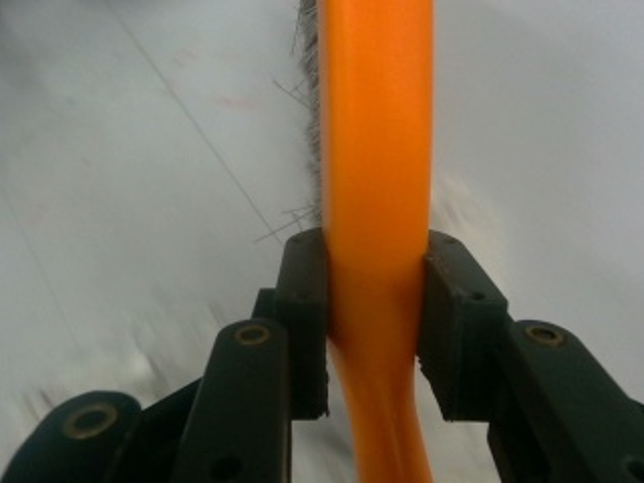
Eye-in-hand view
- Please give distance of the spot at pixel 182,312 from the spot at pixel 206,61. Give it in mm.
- About 113 millimetres
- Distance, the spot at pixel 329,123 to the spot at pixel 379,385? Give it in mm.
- About 56 millimetres
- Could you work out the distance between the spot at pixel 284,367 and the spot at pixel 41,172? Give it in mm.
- About 194 millimetres
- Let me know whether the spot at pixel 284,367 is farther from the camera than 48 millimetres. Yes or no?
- Yes
